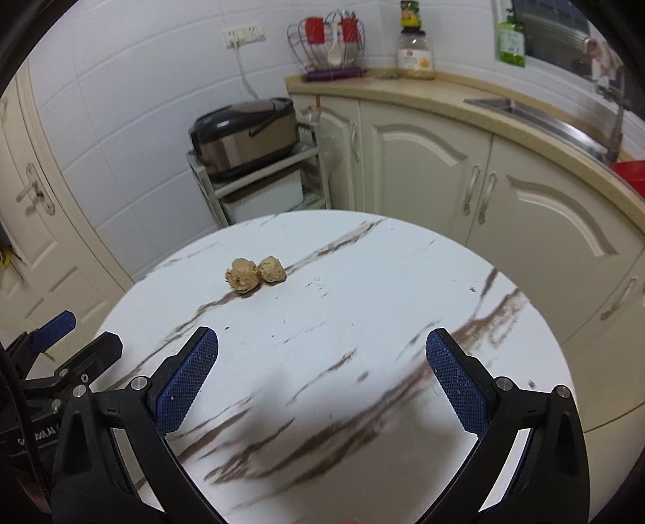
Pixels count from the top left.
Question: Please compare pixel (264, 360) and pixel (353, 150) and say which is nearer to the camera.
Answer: pixel (264, 360)

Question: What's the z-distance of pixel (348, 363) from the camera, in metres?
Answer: 0.191 metres

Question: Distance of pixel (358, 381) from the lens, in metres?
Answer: 0.179 metres

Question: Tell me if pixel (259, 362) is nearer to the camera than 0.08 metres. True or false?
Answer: false

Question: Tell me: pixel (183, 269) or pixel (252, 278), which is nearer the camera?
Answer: pixel (252, 278)

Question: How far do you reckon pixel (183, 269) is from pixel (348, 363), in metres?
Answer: 0.242 metres

